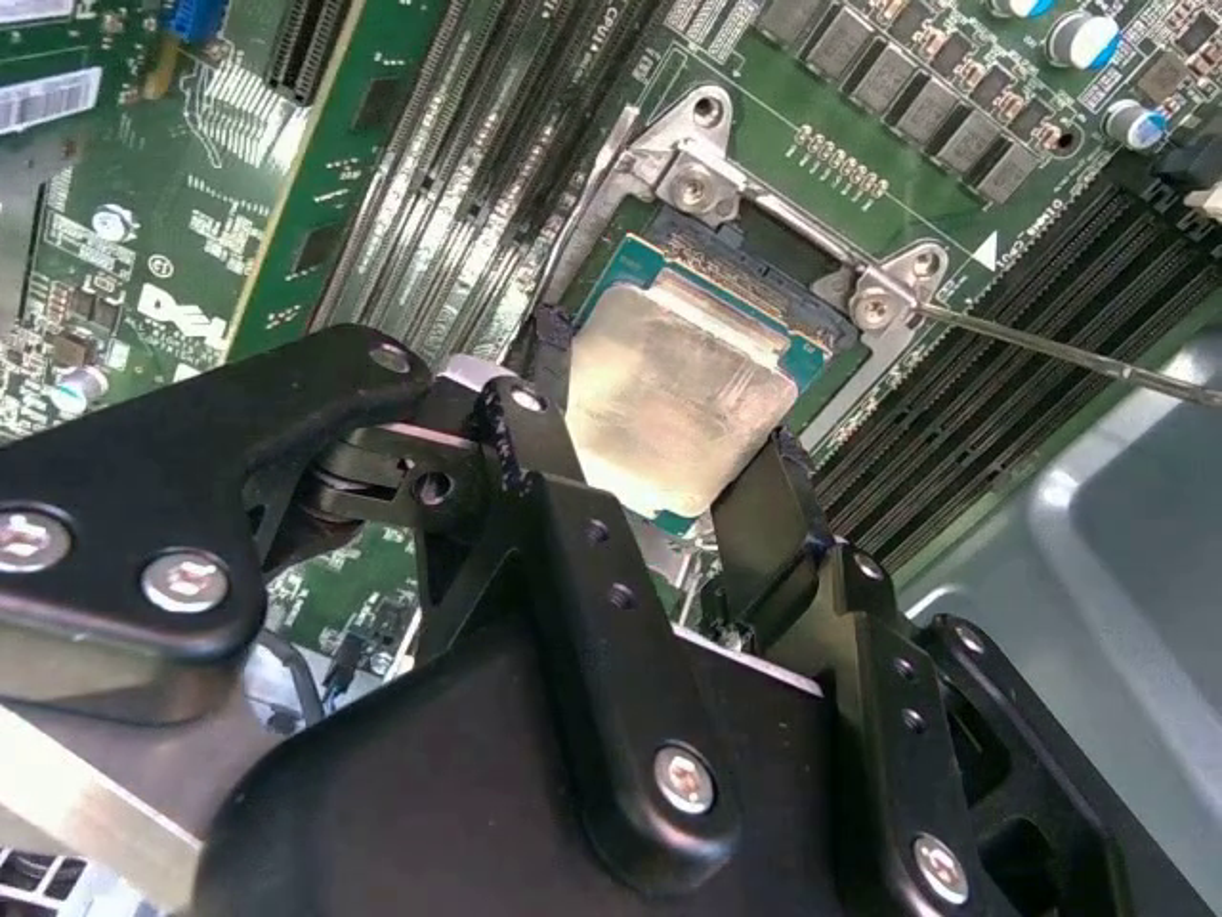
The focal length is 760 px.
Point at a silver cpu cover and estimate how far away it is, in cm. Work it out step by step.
Location: (680, 390)
Opposite edges: (572, 343), (755, 450)
Apparent size = sqrt((755 - 572)^2 + (450 - 343)^2) = 212 px
True size ≈ 4.1 cm
Distance = focal length * true size / apparent size = 760 * 4.1 / 212 = 14.7 cm
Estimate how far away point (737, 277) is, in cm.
15.7
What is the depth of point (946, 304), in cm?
16.3
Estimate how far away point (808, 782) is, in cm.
7.8
